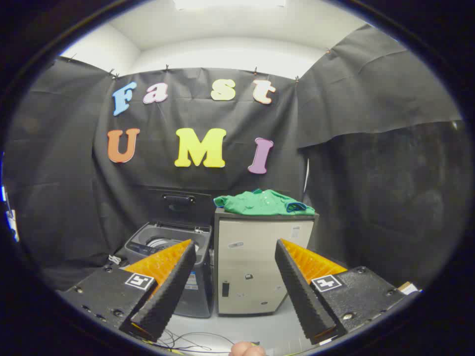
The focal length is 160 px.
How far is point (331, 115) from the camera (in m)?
0.694
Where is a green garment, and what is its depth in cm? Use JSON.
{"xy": [252, 203], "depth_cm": 63.8}
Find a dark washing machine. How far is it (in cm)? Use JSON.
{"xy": [181, 209], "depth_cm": 80.9}
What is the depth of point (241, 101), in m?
1.073
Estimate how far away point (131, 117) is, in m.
0.935
